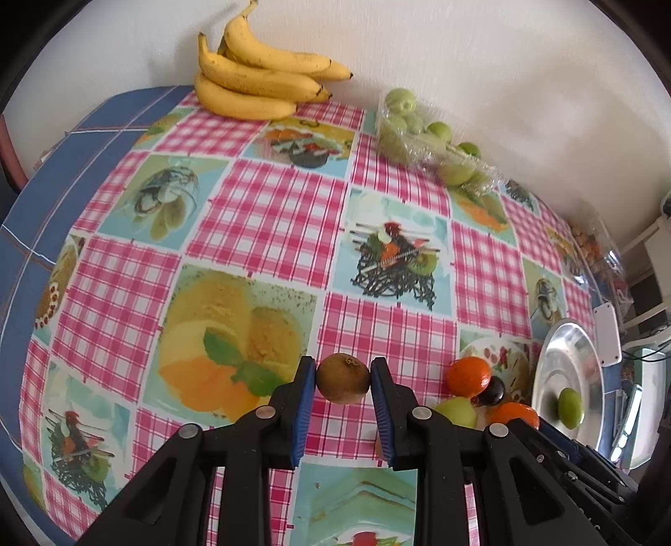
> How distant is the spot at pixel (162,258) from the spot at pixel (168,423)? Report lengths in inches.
about 5.2 inches
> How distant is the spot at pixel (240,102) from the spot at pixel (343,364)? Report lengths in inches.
about 13.2 inches
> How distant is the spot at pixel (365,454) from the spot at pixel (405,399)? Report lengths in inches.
about 4.4 inches
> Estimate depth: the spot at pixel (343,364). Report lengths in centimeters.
about 11.4 centimeters
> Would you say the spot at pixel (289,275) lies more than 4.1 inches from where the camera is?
yep
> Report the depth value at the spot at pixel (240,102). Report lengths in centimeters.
about 24.4 centimeters
